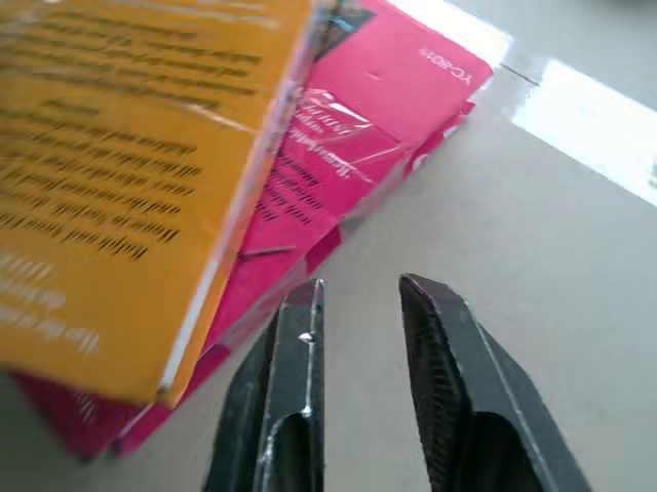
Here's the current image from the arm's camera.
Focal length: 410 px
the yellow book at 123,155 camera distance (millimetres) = 126
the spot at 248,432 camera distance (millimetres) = 56
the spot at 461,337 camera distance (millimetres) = 67
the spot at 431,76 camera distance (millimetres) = 185
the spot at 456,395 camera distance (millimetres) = 61
